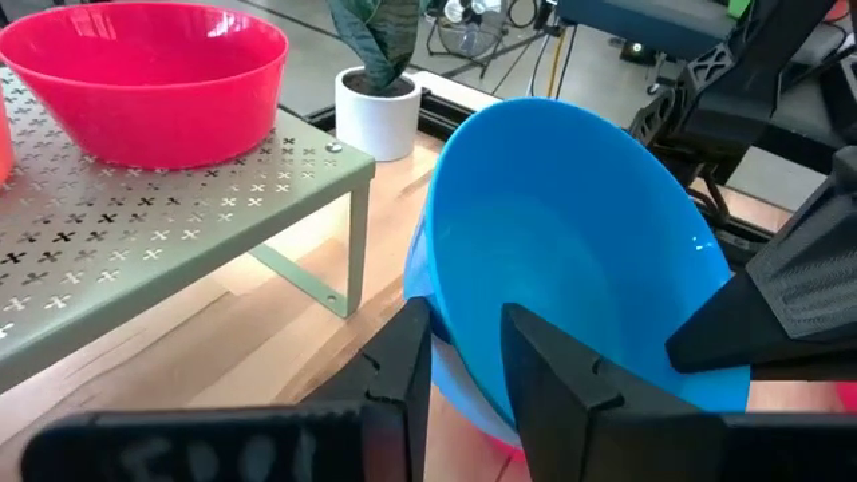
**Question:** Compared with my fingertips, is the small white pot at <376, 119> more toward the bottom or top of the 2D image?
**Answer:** Top

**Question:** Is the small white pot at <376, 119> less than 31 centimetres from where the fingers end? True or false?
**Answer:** False

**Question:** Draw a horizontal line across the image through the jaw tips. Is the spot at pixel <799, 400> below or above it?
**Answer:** Below

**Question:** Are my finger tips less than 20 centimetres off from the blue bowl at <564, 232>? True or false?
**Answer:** True

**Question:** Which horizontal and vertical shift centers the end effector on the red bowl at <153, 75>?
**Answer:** Left by 17.4 centimetres and up by 6.4 centimetres

